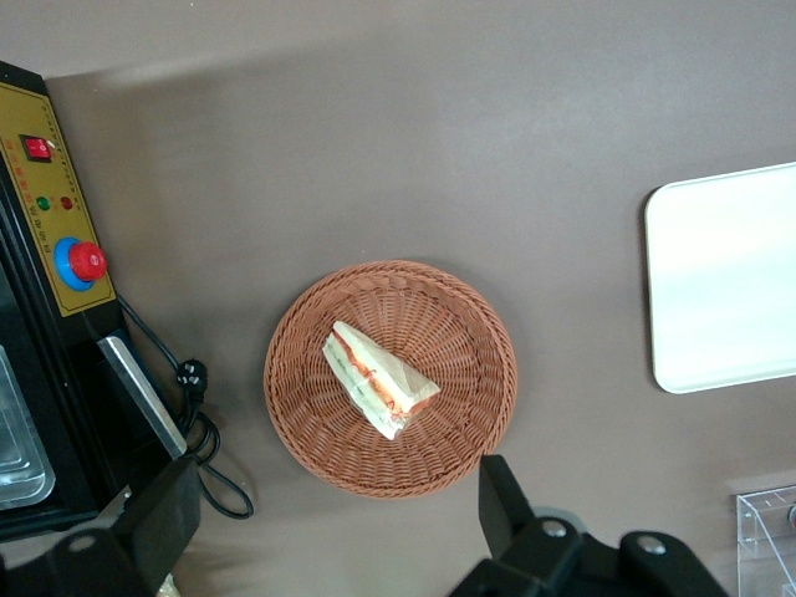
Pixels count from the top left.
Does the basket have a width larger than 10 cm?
yes

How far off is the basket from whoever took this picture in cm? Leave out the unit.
54.3

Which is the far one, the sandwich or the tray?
tray

